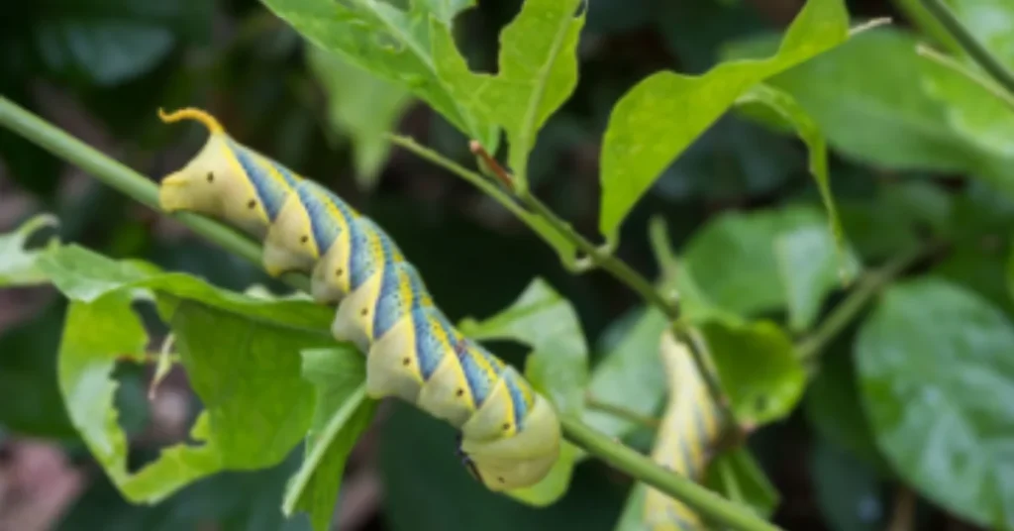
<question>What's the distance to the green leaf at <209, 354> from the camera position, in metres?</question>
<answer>0.300</answer>
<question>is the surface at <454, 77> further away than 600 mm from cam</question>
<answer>Nope</answer>
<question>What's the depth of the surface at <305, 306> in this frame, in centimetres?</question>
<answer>29.8</answer>
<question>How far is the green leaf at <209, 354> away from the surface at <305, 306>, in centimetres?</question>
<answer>2.1</answer>
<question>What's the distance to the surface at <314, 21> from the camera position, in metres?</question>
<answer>0.280</answer>
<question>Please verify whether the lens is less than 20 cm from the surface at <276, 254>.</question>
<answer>Nope</answer>
